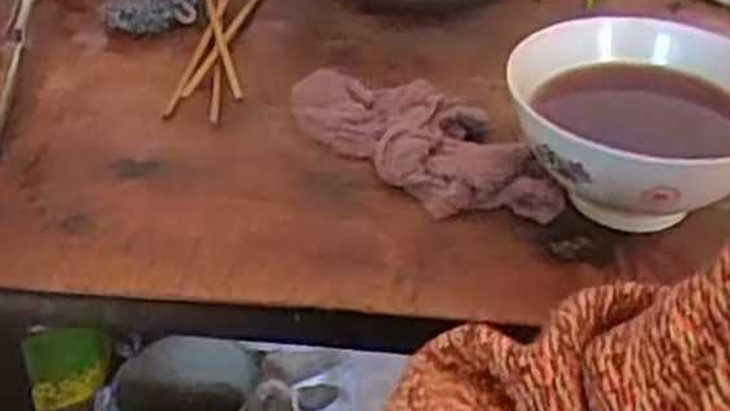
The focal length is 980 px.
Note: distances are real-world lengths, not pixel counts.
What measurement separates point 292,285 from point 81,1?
1.417 ft

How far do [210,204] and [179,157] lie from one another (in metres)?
0.06

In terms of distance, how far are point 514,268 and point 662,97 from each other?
0.16 meters

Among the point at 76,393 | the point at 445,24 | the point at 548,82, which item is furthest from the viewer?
the point at 76,393

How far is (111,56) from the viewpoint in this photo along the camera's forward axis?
0.78 metres

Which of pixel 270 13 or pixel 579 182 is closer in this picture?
pixel 579 182

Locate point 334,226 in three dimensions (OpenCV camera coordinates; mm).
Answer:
(-19, 13, 623)

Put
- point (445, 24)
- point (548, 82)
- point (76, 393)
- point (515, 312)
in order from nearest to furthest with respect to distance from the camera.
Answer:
point (515, 312)
point (548, 82)
point (445, 24)
point (76, 393)

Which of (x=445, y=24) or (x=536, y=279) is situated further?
(x=445, y=24)

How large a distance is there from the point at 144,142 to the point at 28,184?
0.08m

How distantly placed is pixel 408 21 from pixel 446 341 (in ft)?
1.59

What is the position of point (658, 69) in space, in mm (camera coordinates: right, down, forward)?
(195, -90, 654)

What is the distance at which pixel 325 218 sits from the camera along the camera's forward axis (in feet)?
2.07

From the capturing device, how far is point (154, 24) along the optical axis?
78.5 centimetres

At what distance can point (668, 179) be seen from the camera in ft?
1.75

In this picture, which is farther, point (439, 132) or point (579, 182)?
point (439, 132)

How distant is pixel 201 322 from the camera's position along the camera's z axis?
1.942 ft

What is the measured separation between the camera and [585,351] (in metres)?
0.33

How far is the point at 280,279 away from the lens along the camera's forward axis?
586 mm

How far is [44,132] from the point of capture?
0.72 m

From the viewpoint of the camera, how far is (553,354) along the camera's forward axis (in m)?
0.33

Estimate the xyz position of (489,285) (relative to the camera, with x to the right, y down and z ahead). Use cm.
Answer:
(7.3, 4.7, 57.8)

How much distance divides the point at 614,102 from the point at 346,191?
0.19 m
